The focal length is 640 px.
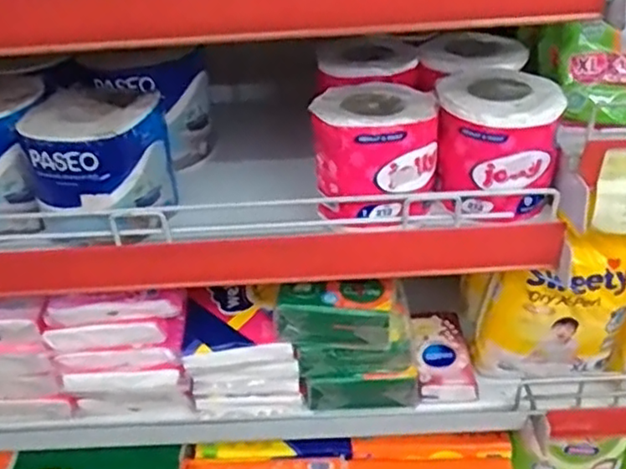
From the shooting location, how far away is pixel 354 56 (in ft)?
1.964

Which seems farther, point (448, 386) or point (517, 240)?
point (448, 386)

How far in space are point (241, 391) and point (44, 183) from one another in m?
0.257

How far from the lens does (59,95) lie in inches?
20.49

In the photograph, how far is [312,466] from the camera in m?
0.681

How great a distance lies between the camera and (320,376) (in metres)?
0.591

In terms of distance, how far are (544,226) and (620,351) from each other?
0.606 feet

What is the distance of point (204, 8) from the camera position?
394 mm

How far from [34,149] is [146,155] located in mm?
80

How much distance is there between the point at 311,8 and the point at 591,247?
31.1 cm

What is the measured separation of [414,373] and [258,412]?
0.496 feet

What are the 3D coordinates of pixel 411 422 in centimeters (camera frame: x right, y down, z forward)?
(9.5, 18.3, 62.6)

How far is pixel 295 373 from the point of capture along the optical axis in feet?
1.940

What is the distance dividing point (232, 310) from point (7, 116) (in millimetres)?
264

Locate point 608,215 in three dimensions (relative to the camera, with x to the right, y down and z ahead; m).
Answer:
(0.226, -0.015, 0.494)

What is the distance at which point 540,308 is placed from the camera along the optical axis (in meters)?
0.560

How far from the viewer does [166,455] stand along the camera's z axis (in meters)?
0.702

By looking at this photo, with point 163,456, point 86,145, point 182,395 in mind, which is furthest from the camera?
point 163,456

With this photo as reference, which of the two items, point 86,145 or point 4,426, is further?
point 4,426

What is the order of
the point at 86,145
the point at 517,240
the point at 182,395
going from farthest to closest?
the point at 182,395
the point at 517,240
the point at 86,145

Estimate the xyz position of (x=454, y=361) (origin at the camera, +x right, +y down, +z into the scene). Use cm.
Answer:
(13.6, 12.2, 62.0)

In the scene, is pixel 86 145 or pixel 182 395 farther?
pixel 182 395

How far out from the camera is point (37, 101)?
512mm
